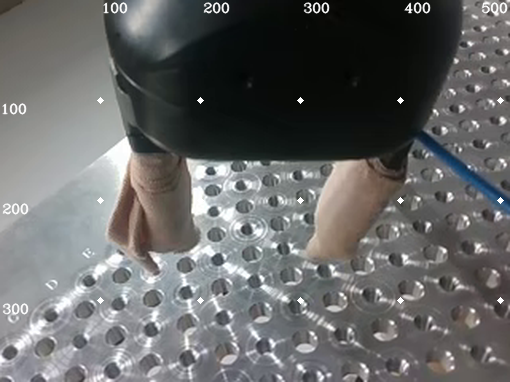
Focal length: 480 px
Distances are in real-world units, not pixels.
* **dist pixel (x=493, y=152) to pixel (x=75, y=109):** 1523 millimetres.
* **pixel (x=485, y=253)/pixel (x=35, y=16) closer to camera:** Pixel (x=485, y=253).
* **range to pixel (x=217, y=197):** 230 millimetres.
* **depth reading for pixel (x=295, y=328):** 178 millimetres.
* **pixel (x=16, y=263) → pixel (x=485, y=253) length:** 199 millimetres.
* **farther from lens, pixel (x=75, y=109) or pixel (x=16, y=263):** Pixel (x=75, y=109).
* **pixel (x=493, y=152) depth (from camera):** 230 millimetres.
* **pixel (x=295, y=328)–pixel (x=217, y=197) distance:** 78 millimetres.
